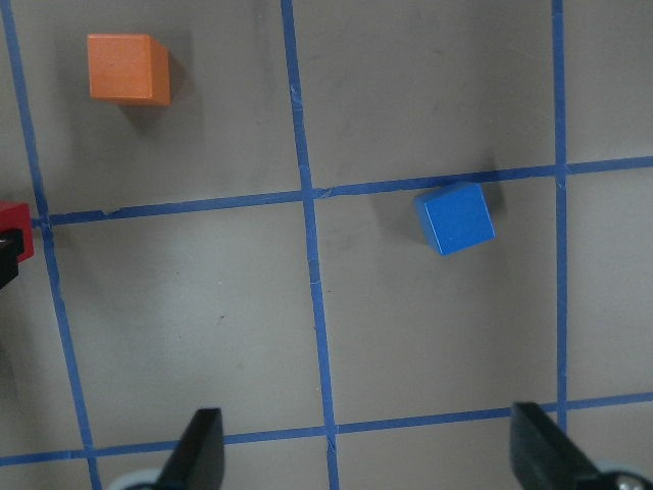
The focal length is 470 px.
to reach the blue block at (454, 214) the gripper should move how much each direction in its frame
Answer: 92 millimetres to the right, 56 millimetres up and 243 millimetres forward
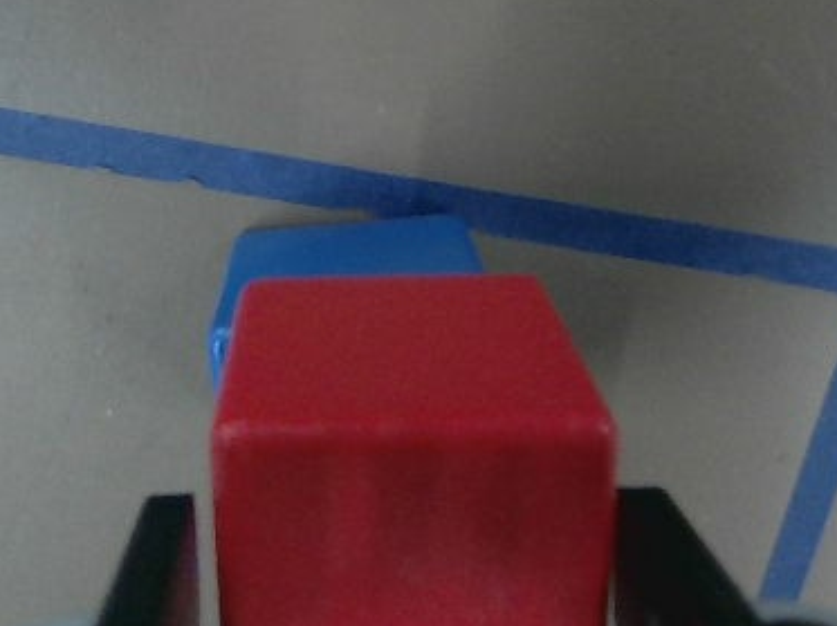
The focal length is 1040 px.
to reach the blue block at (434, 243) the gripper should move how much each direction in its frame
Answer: 9 millimetres to the right, 38 millimetres up and 48 millimetres forward
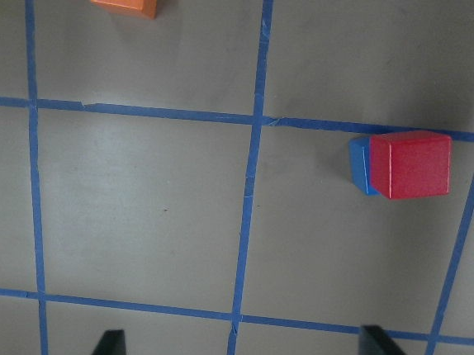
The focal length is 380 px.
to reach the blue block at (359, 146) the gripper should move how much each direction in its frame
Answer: 129 millimetres to the right, 84 millimetres up and 218 millimetres forward
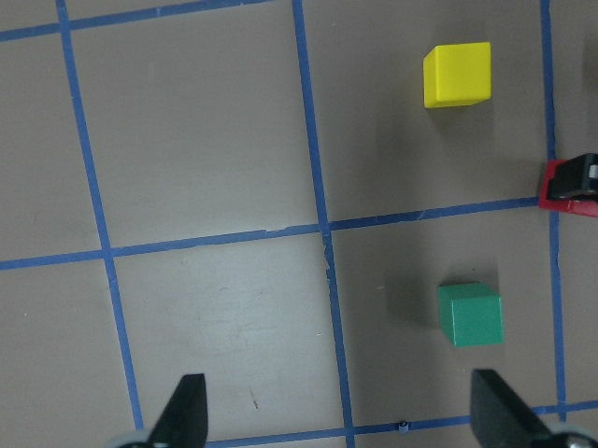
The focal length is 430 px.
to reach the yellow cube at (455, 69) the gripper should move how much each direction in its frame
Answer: 124 millimetres to the right, 171 millimetres up and 252 millimetres forward
